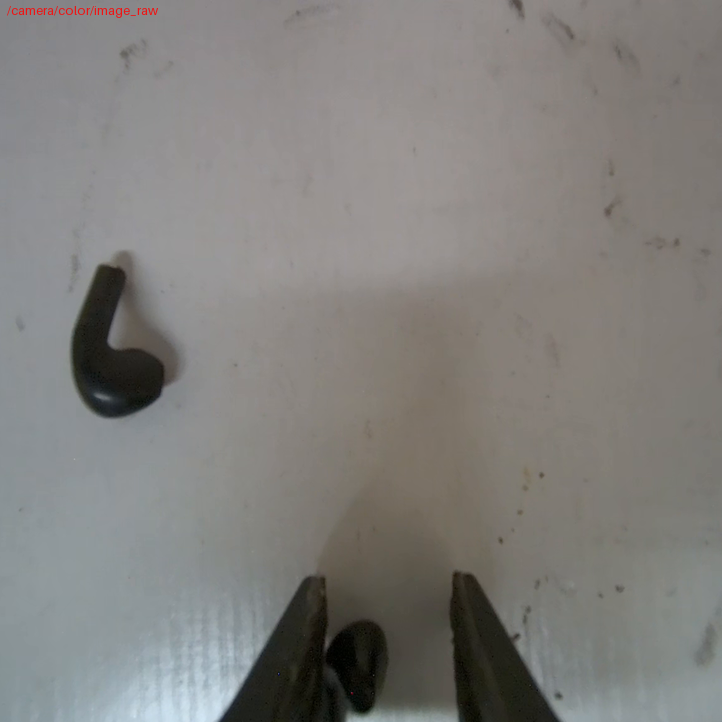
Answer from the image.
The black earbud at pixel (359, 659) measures 1.2 cm across.
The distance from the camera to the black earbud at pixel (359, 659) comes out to 9.4 cm.
